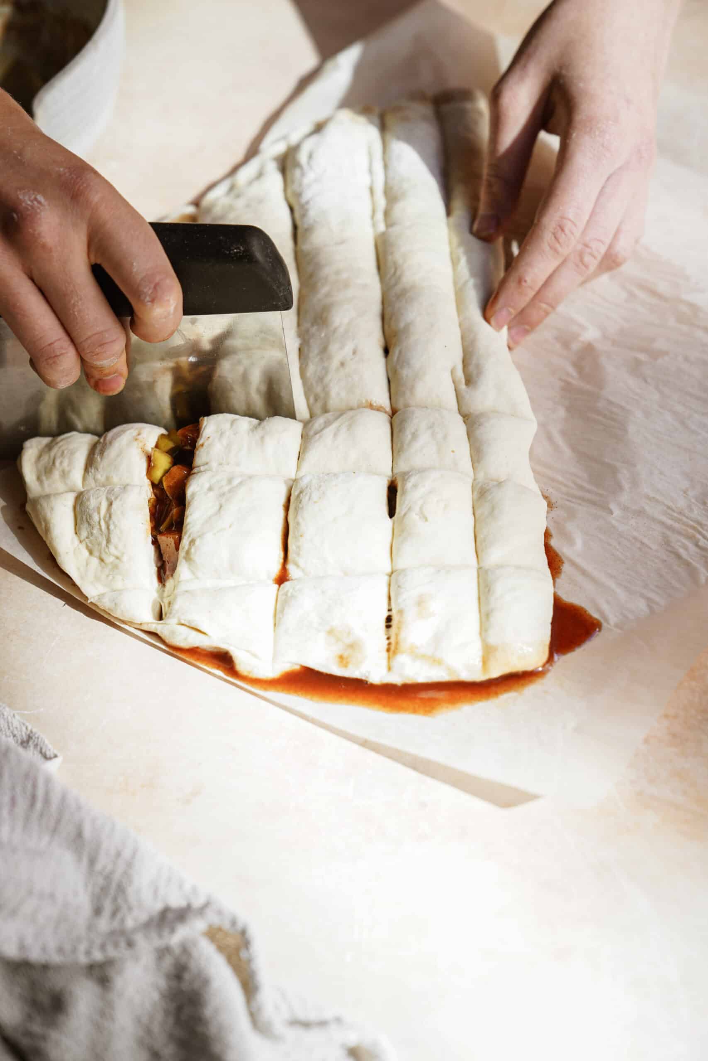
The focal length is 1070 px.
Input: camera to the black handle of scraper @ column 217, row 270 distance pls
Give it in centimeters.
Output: Roughly 48.0 cm
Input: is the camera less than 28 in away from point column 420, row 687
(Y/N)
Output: Y
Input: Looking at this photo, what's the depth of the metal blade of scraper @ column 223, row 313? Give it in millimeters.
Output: Roughly 502 mm
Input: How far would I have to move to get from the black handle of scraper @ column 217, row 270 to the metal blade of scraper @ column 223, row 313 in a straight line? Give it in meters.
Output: Roughly 0.027 m
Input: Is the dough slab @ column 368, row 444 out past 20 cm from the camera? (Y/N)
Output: Y
